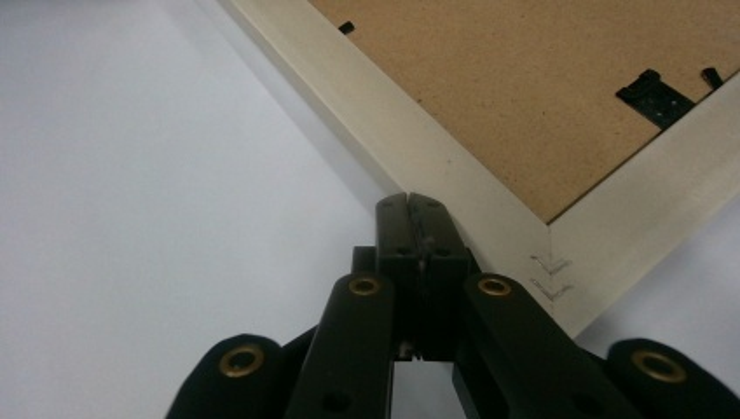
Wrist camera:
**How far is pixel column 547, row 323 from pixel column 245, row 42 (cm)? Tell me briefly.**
approx 16 cm

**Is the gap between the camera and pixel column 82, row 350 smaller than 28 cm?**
yes

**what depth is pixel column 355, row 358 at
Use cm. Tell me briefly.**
Estimated at 5 cm.

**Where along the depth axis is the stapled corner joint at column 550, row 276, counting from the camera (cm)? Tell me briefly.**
It's 8 cm away.

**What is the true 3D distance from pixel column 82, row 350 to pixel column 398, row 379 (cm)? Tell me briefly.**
Estimated: 10 cm.

